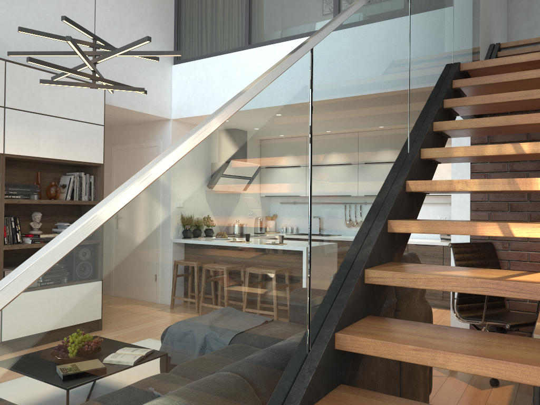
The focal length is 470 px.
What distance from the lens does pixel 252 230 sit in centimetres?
116

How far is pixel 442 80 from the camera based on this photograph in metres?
2.94

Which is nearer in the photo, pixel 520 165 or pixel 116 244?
pixel 116 244

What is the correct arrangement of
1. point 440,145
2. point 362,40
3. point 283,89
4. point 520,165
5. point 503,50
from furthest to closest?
point 503,50
point 520,165
point 440,145
point 362,40
point 283,89

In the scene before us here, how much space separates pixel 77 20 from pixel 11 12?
0.70 metres

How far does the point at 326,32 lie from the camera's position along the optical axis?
4.93 feet

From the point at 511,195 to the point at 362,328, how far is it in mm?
3006

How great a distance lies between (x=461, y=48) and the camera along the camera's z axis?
11.3 ft

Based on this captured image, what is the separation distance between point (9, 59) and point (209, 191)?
13.7 feet

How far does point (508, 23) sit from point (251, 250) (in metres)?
8.20

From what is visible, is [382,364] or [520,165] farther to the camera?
[520,165]

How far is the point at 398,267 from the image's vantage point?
1.77 meters

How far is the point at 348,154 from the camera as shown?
167 cm

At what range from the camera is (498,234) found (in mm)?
1687

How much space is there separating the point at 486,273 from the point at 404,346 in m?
0.47

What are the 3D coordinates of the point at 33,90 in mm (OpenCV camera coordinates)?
(-2089, -990, 4131)

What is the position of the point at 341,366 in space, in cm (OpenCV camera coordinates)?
(23, 53, 152)

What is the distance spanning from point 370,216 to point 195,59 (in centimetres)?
463

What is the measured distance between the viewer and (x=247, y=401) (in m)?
1.15

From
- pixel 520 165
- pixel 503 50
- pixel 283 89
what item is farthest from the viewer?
pixel 503 50

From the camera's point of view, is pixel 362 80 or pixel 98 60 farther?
pixel 98 60

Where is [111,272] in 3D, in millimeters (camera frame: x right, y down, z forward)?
(-273, 120, 802)

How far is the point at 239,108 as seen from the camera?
1105 millimetres
